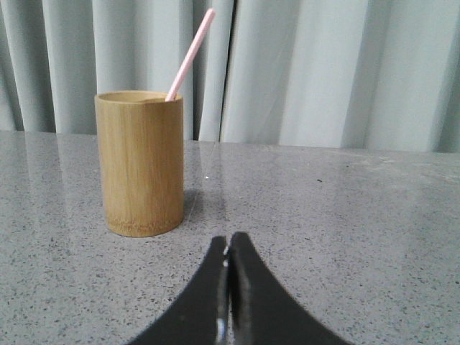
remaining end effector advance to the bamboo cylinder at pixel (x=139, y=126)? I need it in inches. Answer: 7.8
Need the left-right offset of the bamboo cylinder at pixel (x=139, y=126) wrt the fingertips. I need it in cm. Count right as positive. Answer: -8.0
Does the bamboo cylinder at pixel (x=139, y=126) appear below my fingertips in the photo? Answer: no
